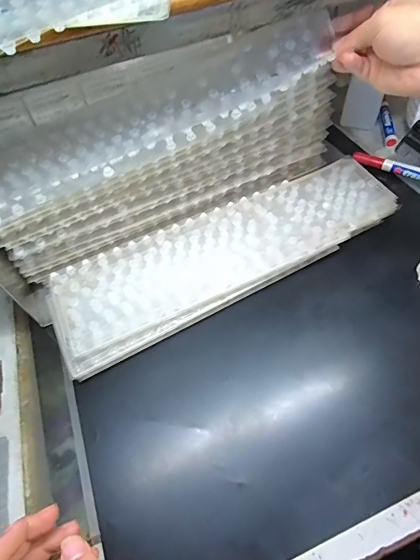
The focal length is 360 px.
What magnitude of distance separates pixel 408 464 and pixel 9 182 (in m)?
0.45

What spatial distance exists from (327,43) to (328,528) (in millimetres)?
458

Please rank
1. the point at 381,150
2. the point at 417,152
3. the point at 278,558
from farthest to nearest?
the point at 381,150 > the point at 417,152 > the point at 278,558

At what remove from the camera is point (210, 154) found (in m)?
0.41

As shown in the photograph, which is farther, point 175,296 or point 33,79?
point 175,296

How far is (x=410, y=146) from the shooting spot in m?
0.36

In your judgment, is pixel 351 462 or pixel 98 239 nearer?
pixel 351 462

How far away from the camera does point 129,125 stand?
1.237ft

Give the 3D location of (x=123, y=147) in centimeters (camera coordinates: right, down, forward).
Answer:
(-8.5, -13.1, 35.4)

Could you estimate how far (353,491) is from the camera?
291 mm

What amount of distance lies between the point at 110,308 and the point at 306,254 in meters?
0.22

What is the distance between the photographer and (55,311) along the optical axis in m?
0.39

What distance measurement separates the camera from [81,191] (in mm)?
366

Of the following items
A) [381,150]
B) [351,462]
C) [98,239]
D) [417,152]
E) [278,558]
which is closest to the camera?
[278,558]

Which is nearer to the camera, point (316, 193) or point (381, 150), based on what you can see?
point (316, 193)

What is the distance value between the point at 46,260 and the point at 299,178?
1.094 feet

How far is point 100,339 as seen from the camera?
362 mm

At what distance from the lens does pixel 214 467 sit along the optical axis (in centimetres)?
31.0

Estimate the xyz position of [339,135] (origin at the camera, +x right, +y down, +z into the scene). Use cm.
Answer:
(21.1, -23.6, 58.6)

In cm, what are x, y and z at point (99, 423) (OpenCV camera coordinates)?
(-10.4, 13.5, 33.9)

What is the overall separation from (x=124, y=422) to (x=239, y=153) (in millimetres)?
315

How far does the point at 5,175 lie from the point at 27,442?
10.37 inches

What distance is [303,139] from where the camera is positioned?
460mm
